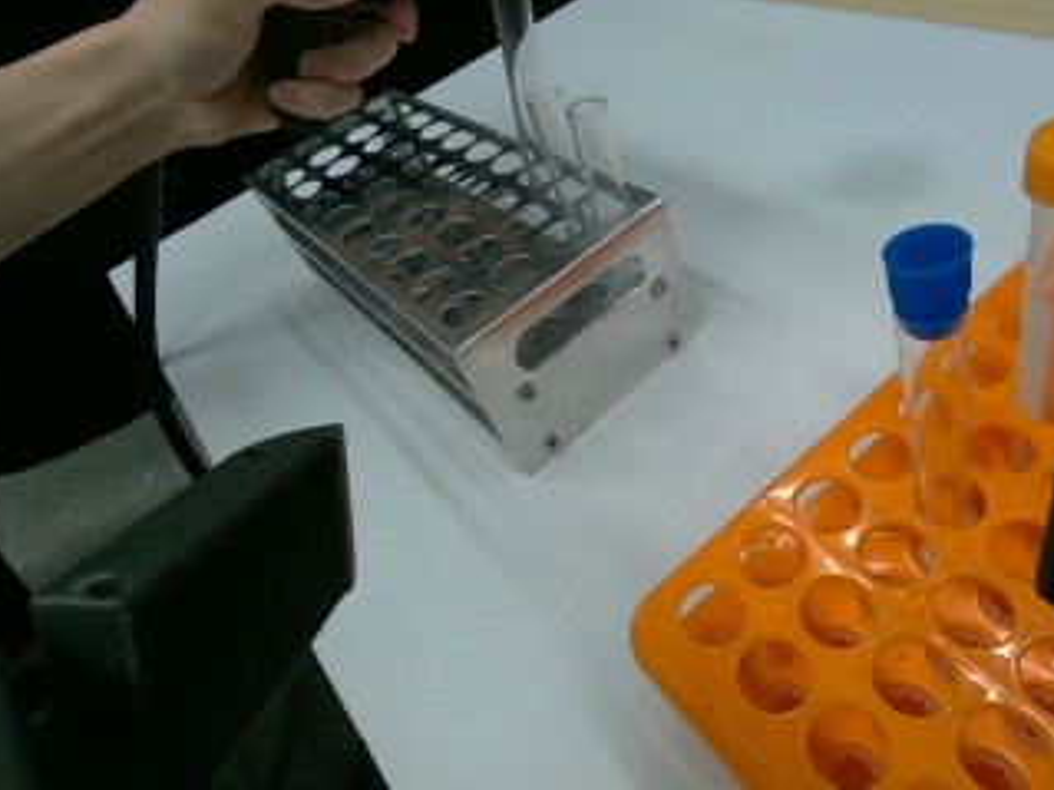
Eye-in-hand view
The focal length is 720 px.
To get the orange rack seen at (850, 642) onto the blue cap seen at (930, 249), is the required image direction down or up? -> up
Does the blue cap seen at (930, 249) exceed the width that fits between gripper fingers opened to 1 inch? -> no
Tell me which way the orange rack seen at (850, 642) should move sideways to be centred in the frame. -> left
